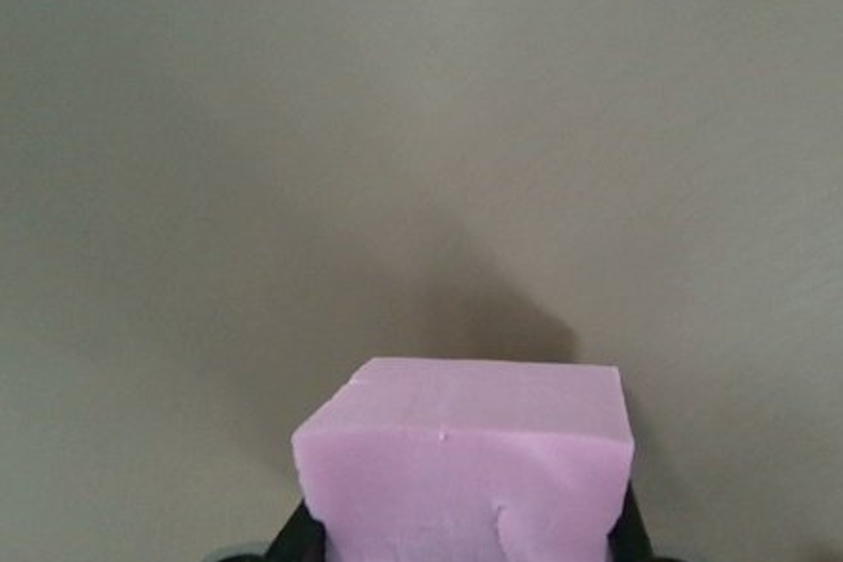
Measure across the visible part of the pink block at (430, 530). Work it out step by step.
True size ≈ 5.1 cm
Edge pixels: (327, 530), (608, 530)
Size in pixels = 608 - 327 = 281 px
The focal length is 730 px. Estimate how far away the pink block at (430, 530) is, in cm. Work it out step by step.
Depth = focal length * true size / size in pixels = 730 * 5.1 / 281 = 13.2 cm
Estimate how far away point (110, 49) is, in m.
0.198
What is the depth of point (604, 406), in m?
0.147
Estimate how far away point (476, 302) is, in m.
0.203
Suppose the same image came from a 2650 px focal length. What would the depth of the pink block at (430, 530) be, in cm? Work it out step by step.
Depth = focal length * true size / size in pixels = 2650 * 5.1 / 281 = 48.1 cm
